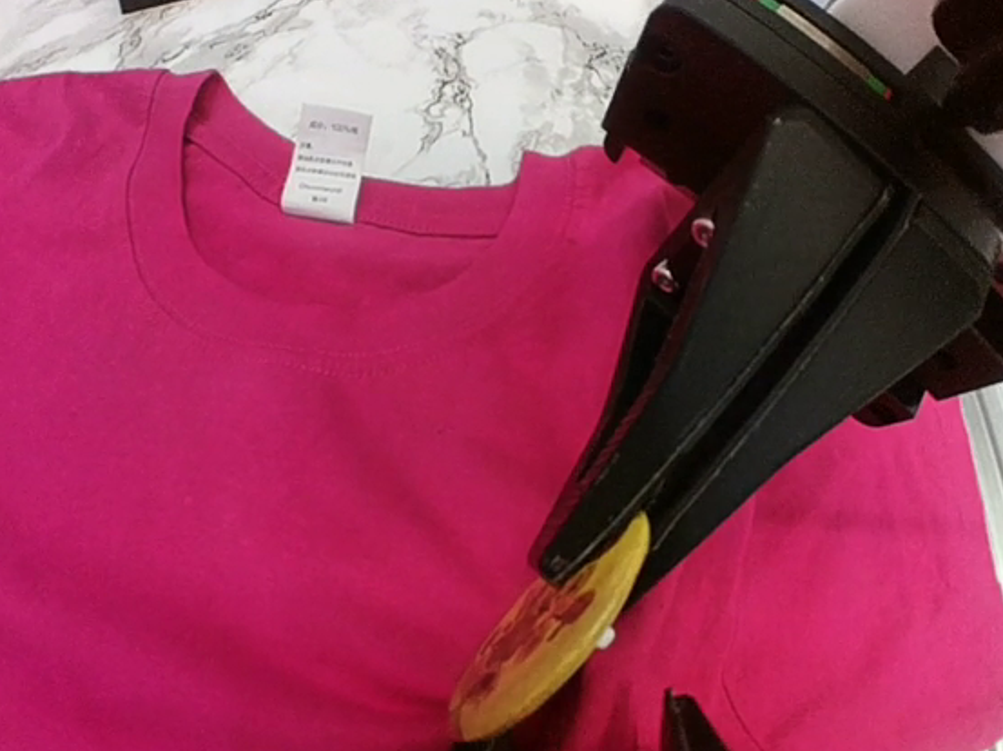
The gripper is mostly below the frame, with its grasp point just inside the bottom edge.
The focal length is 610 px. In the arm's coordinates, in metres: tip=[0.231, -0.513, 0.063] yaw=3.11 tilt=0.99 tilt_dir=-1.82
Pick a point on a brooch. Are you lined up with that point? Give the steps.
Brooch: at (535, 644)
Where the gripper would land if it went straight down: (536, 725)
Gap right in the picture: about -0.012 m
Gap up in the picture: about 0.012 m
Picture right, in the arm's axes = (cos(yaw), sin(yaw)) = (cos(3.11), sin(3.11)) = (-1.000, 0.032)
Picture up, in the arm's axes = (-sin(yaw), cos(yaw)) = (-0.032, -1.000)
Move = gap right * picture right + gap up * picture up = -0.012 * (-1.000, 0.032) + 0.012 * (-0.032, -1.000) = (0.012, -0.012) m
New position = tip + move = (0.231, -0.513) + (0.012, -0.012) = (0.243, -0.525) m
Distance to move = sqrt(0.012^2 + (-0.012)^2) = 0.017 m
Lined up (within 0.02 m)? 0.017 < 0.02, so yes
